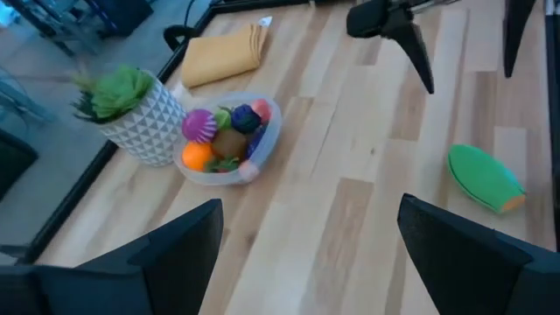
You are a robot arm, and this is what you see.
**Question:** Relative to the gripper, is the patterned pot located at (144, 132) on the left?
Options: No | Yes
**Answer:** Yes

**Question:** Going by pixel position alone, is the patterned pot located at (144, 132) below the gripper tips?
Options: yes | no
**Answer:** no

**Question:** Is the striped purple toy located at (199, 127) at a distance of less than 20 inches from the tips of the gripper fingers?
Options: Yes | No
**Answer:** Yes

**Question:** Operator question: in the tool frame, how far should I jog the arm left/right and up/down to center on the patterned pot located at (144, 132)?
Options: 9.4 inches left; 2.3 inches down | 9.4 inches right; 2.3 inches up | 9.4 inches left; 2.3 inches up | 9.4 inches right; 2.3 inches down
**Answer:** 9.4 inches left; 2.3 inches down

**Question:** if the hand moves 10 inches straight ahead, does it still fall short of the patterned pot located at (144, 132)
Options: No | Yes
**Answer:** Yes

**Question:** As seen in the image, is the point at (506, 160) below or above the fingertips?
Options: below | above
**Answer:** above

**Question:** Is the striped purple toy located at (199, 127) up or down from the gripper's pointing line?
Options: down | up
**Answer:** down

